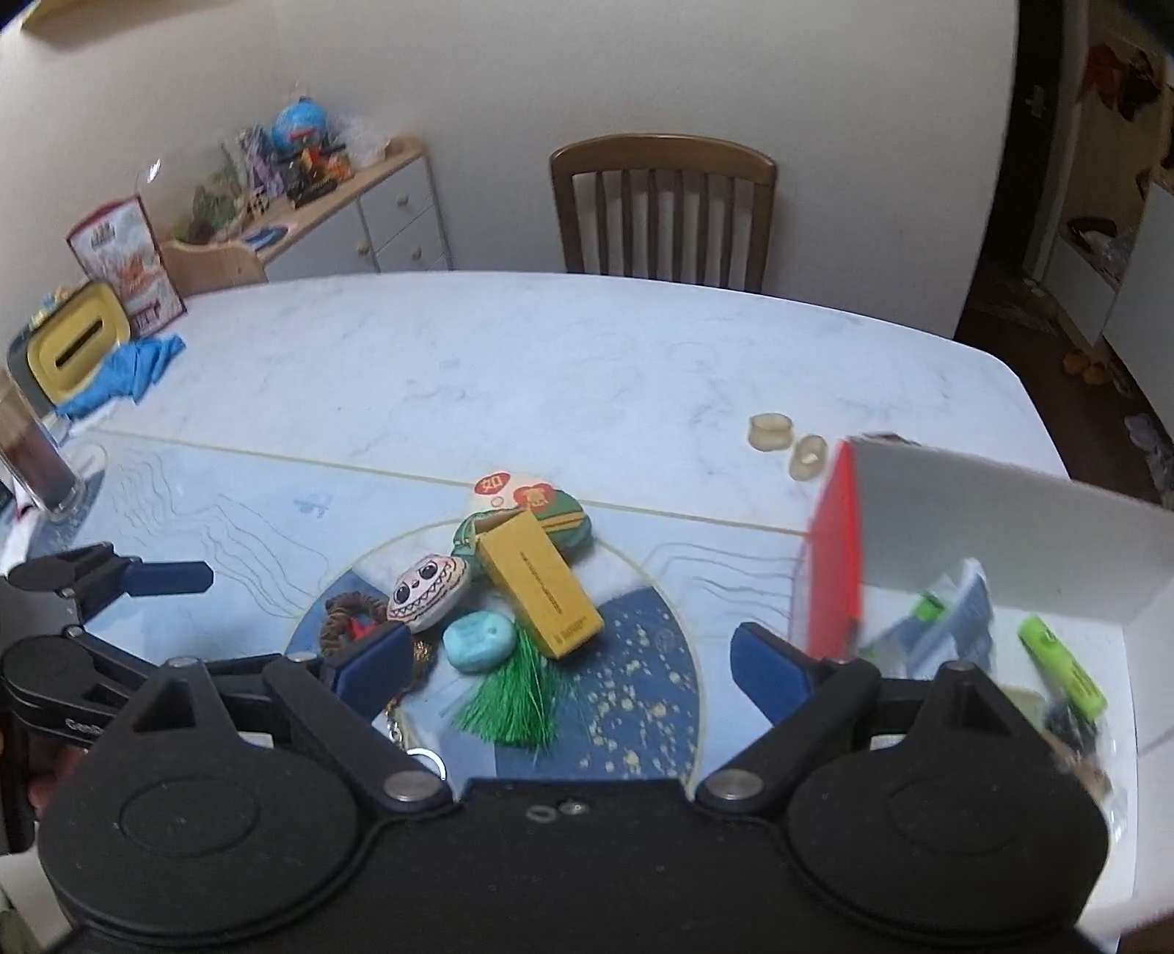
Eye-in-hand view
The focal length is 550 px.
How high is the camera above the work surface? 10.8 inches.
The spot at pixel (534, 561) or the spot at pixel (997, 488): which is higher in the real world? The spot at pixel (997, 488).
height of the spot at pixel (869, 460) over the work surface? 4.0 inches.
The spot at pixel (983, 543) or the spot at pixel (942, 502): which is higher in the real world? The spot at pixel (942, 502).
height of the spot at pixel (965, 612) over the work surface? 2.6 inches.
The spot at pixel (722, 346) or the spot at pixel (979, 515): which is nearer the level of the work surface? The spot at pixel (722, 346).
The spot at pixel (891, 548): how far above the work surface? 1.7 inches.
